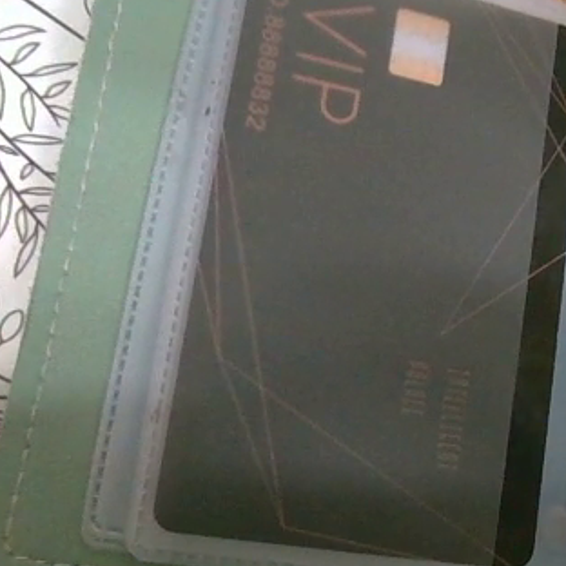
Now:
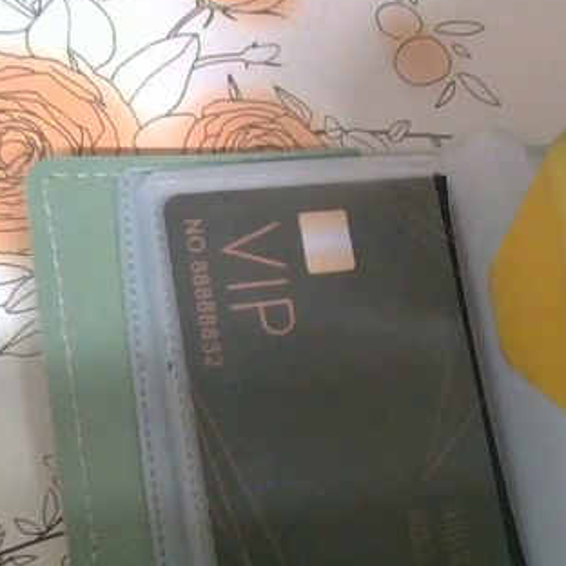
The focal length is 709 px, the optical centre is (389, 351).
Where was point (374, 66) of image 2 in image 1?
out of view
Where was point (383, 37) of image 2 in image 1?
out of view
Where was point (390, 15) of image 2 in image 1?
out of view
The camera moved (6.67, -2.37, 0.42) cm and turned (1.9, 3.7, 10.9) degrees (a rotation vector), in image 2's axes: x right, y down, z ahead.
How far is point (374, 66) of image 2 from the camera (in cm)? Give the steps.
In image 1: out of view, so can't triangulate
Depth by eye ≈ 14.4 cm
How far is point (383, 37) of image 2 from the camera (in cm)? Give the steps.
In image 1: out of view, so can't triangulate
Depth by eye ≈ 14.6 cm
